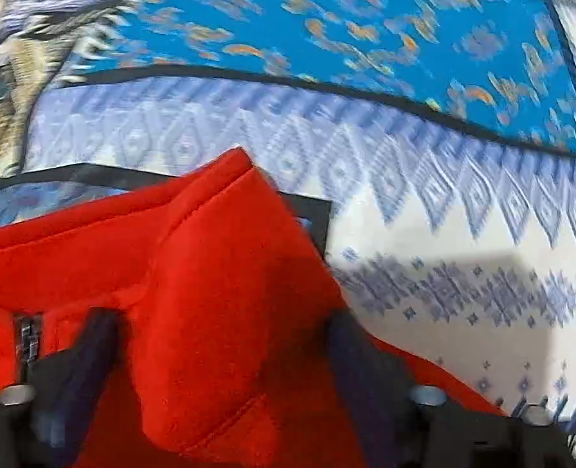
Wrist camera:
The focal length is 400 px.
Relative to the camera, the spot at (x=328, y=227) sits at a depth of 13.0 cm.
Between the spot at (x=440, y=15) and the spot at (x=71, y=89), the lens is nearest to the spot at (x=71, y=89).
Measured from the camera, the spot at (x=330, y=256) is 12.8 cm away.
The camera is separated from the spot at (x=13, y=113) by 14.8 cm.
